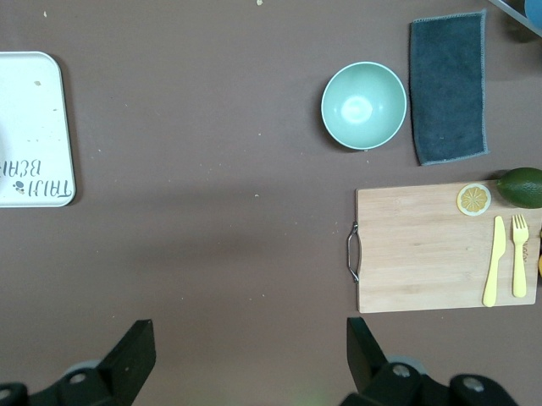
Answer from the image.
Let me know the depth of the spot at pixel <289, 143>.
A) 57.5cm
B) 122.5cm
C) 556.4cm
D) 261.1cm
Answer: A
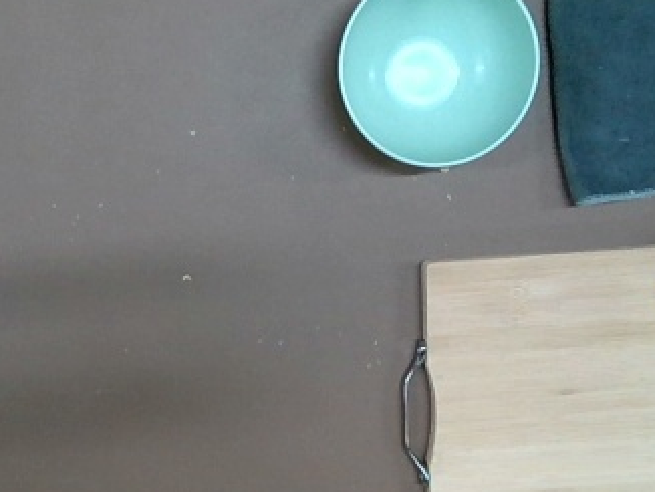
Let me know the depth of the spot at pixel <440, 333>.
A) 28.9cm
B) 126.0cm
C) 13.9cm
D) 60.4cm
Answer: D
